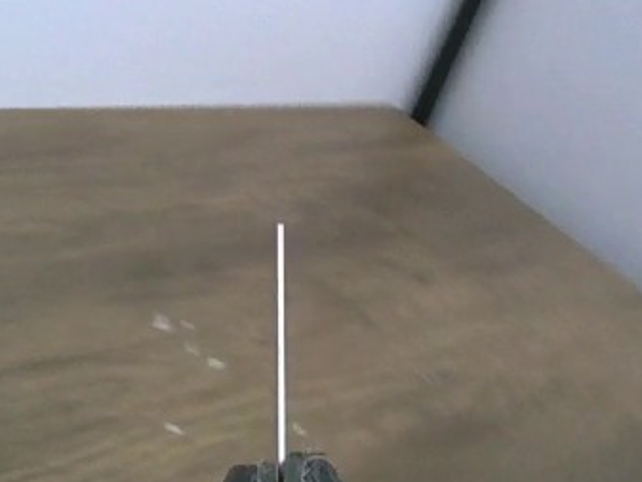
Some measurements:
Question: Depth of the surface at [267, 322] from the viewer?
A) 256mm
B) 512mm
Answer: B

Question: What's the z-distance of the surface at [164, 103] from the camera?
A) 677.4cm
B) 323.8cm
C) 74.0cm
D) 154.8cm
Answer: C

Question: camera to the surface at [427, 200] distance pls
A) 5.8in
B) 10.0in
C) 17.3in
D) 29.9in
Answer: D

